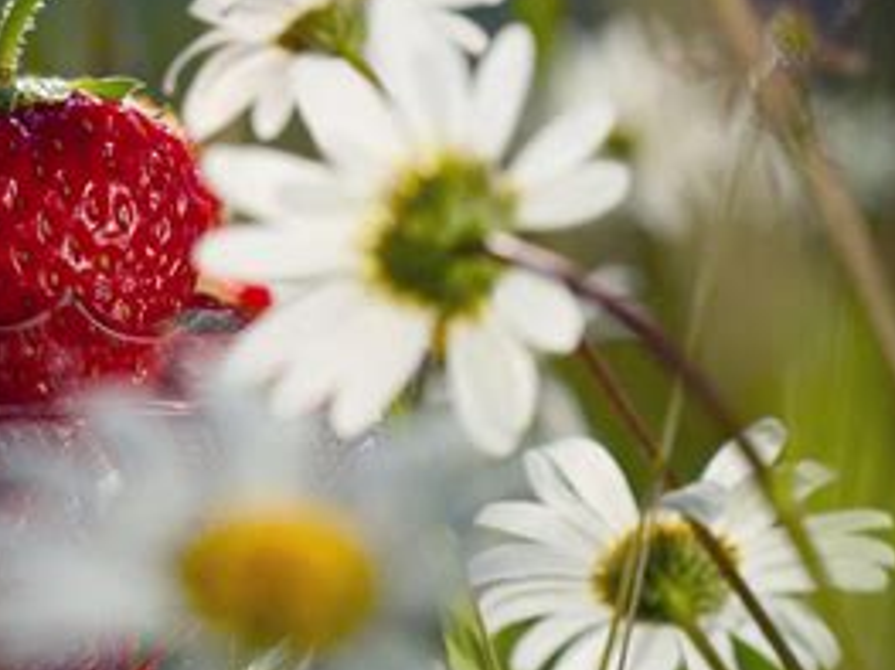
### What's the camera's distance to the yellow daisy center at x=280, y=576? In inches, please.
13 inches

### Could you estimate how far the white daisy at x=216, y=545 is from the camera? In inches, please.
13 inches

### Give me the range from the camera to the green strawberry stem at x=5, y=45. In inches, please.
14 inches

### I need to know: is the point at x=481, y=362 over 17 inches from the camera?
No

